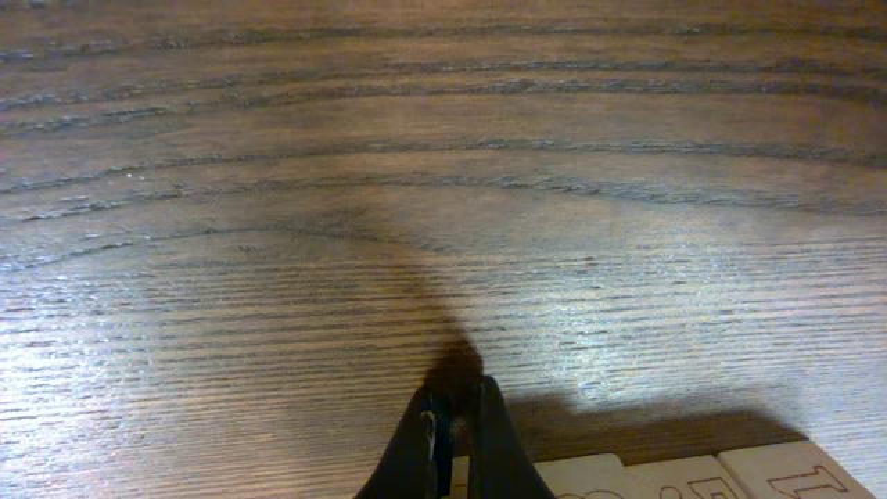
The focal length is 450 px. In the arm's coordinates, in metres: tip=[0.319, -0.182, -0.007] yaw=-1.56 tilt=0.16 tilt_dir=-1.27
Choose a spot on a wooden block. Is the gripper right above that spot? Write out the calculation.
Wooden block: pixel (695, 477)
Where the gripper would land: (438, 397)
Offset right in the image ≈ 0.067 m
Offset up in the image ≈ -0.031 m
Image right, in the arm's axes = (cos(yaw), sin(yaw)) = (cos(-1.56), sin(-1.56)) = (0.011, -1.000)
Image up, in the arm's axes = (-sin(yaw), cos(yaw)) = (1.000, 0.011)
Move = offset right * image right + offset up * image up = 0.067 * (0.011, -1.000) + (-0.031) * (1.000, 0.011) = (-0.030, -0.067) m
New position = tip + move = (0.319, -0.182) + (-0.030, -0.067) = (0.289, -0.249) m
Length of the move = sqrt((-0.030)^2 + (-0.067)^2) = 0.073 m
Lined up (within 0.02 m)? 0.073 >= 0.02, so no
